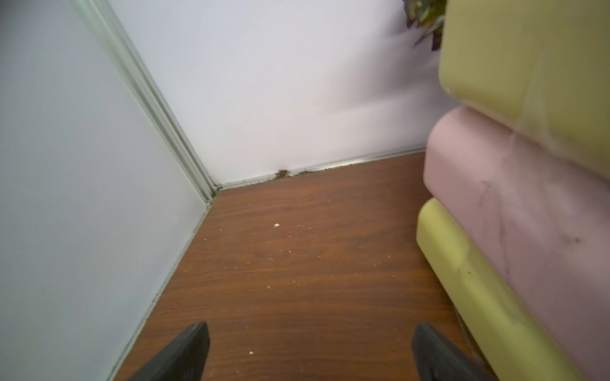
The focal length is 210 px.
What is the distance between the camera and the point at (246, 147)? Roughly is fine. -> 47 cm.
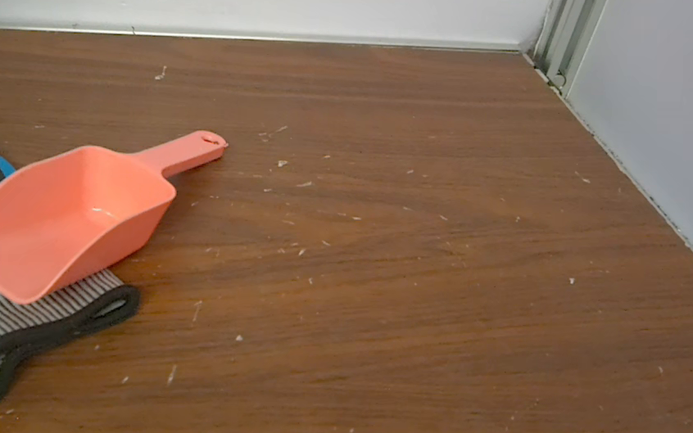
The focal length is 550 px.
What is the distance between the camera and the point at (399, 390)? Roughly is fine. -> 24 cm.
